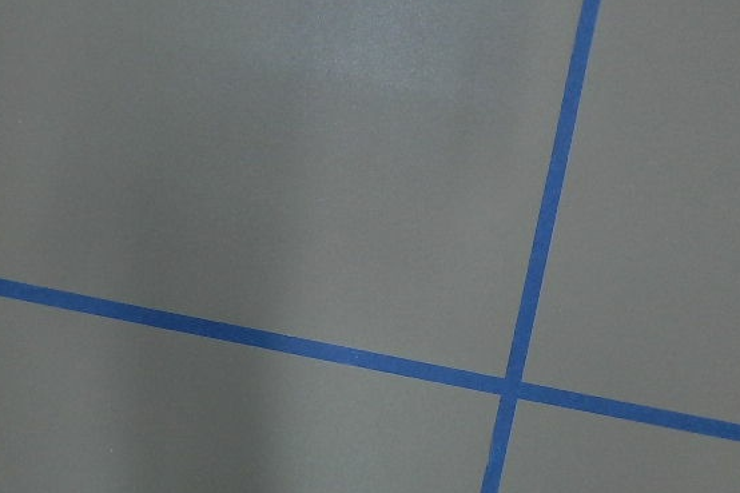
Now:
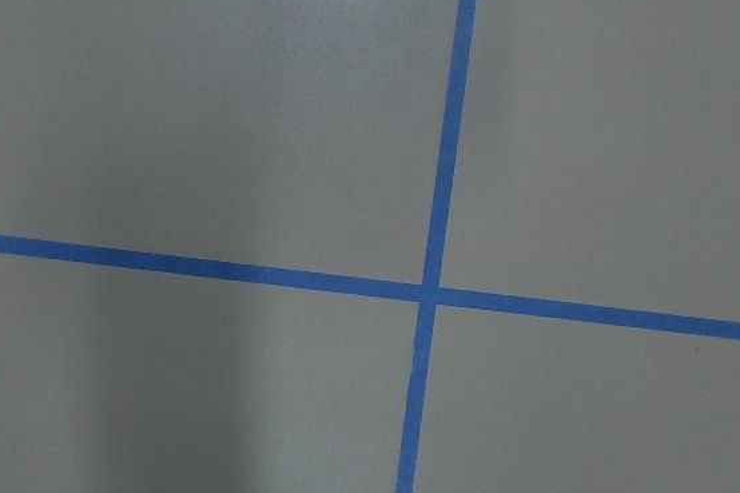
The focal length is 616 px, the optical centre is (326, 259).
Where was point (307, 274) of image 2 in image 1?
[394, 359]
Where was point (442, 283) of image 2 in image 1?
[526, 379]
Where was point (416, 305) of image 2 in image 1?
[496, 397]
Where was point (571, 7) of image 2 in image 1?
[671, 119]
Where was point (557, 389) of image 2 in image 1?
[629, 490]
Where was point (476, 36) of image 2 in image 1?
[576, 140]
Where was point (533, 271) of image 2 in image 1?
[615, 374]
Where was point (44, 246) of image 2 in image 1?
[140, 312]
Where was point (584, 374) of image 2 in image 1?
[656, 478]
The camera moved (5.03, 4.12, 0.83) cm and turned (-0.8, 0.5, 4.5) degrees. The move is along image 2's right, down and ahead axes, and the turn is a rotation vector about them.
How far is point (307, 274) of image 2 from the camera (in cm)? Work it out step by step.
Same point in image 1: (394, 359)
Lens distortion: small
Corrected for the turn = (394, 359) rotated by (0.8, -0.5, -4.5) degrees = (396, 345)
Shift in x = 396 - 307 = 89 px
Pixels from centre = 396 - 326 = 70 px
Depth = (focal length * move right - pixels from centre * move ahead) / shift = (616 * 5.03 - 70 * 0.83) / 89 = (3098.48 - 58.1) / 89 = 3040.38 / 89 = 34.2 cm
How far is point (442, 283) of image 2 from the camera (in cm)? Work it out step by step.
Same point in image 1: (526, 379)
Lens distortion: small
Corrected for the turn = (526, 379) rotated by (0.8, -0.5, -4.5) degrees = (528, 354)
Shift in x = 528 - 442 = 86 px
Pixels from centre = 528 - 326 = 202 px
Depth = (focal length * move right - pixels from centre * move ahead) / shift = (616 * 5.03 - 202 * 0.83) / 86 = (3098.48 - 167.66) / 86 = 2930.82 / 86 = 34.1 cm
